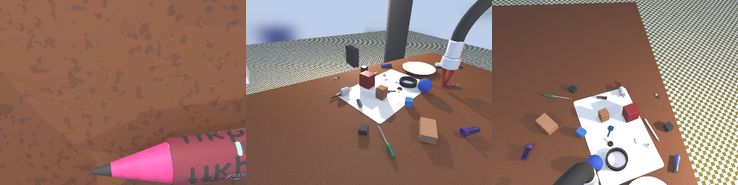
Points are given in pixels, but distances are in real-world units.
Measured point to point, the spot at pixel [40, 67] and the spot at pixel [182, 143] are 5cm apart.
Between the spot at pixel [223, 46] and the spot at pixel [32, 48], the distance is 5cm.
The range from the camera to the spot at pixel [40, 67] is 9cm.
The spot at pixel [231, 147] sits 8cm from the camera.
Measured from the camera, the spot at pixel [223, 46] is 9cm away.
